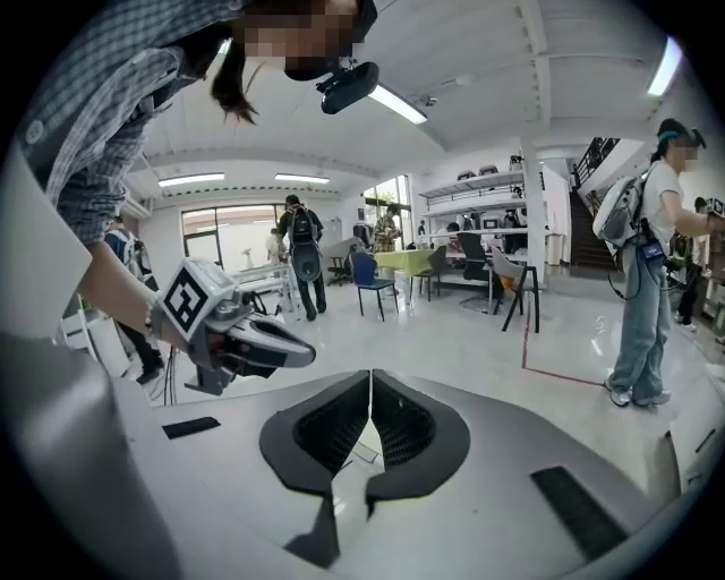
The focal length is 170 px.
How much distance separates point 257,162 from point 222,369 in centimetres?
376.3

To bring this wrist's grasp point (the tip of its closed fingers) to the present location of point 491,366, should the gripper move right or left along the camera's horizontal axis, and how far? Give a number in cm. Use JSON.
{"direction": "right", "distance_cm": 86.7}

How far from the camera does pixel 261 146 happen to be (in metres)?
2.157

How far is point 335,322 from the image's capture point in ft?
6.923

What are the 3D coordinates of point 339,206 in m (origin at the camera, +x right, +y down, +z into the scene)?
(-0.967, -2.719, 5.282)

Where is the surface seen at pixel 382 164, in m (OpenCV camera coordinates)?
(0.325, -2.966, 3.554)

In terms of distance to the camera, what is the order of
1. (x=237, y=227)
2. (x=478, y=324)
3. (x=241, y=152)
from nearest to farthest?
(x=478, y=324) → (x=241, y=152) → (x=237, y=227)

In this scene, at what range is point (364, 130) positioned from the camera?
2245mm

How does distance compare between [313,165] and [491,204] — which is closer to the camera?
[491,204]

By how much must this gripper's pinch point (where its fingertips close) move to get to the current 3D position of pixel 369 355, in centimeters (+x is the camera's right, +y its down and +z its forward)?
(1.7, 49.5, 126.2)

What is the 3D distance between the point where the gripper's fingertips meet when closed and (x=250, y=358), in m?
0.141

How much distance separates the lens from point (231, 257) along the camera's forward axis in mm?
3991

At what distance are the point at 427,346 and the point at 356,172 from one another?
3989 millimetres

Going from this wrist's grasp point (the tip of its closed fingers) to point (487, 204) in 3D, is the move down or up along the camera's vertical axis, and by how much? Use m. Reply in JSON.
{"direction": "up", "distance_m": 1.314}

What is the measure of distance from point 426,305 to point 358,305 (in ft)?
3.357

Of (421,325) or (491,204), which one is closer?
(421,325)

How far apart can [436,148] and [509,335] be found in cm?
358.9

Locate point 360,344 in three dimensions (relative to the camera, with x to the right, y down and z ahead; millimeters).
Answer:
(-73, 519, 1547)

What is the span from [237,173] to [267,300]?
2.983 metres

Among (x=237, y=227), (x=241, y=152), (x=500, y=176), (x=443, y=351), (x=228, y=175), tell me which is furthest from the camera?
(x=237, y=227)

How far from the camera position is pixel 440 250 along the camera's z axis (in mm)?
2233

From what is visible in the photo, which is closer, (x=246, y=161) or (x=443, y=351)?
(x=443, y=351)

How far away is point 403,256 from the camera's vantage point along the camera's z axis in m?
2.263

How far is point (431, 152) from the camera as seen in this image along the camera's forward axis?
9.364 ft

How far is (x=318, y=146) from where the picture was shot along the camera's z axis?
8.449 feet

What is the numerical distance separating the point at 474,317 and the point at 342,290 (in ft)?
8.913

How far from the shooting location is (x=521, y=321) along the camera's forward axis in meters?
1.463
